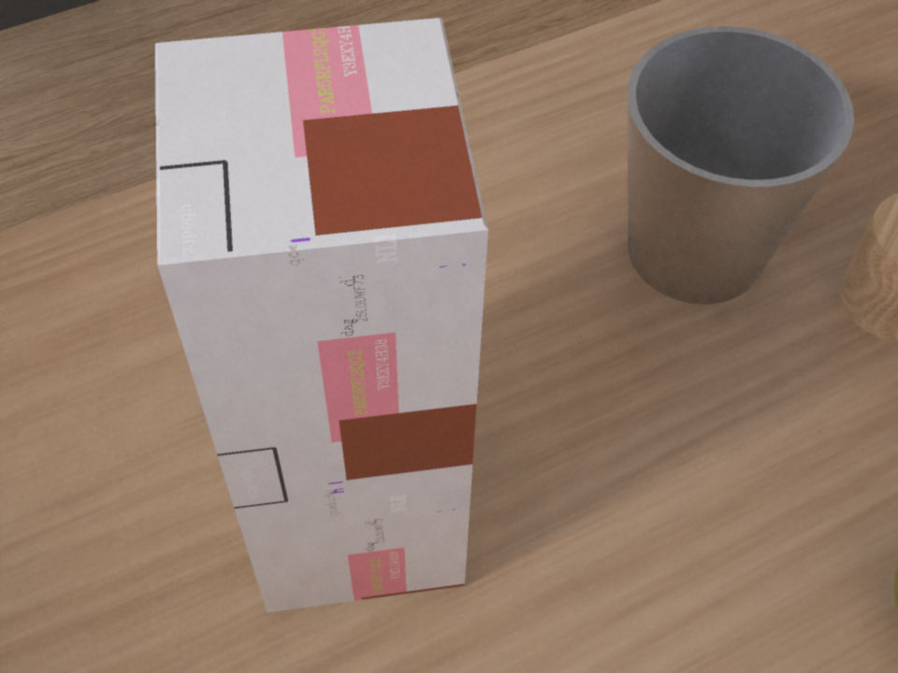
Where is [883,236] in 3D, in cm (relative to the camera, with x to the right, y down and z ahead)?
(16.0, -3.7, 42.6)

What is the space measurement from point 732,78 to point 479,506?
0.620ft

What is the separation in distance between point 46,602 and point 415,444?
0.161 meters

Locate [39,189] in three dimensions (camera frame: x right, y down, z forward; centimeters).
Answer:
(-57.8, -20.8, 163.9)

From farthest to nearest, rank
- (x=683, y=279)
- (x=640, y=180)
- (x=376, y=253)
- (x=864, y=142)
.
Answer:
(x=864, y=142)
(x=683, y=279)
(x=640, y=180)
(x=376, y=253)

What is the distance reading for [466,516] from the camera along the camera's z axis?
0.347 m

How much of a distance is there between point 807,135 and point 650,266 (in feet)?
0.249

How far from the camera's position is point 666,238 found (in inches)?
16.91

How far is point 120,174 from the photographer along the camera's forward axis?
1.657 meters

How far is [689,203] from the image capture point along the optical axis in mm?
403

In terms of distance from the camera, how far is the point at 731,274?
439mm

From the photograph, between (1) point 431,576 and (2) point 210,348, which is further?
(1) point 431,576

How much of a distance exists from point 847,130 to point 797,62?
0.130 ft

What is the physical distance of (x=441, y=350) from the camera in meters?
0.270

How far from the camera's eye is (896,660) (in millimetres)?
380

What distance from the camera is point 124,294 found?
1.505ft

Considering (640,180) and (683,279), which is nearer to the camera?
(640,180)
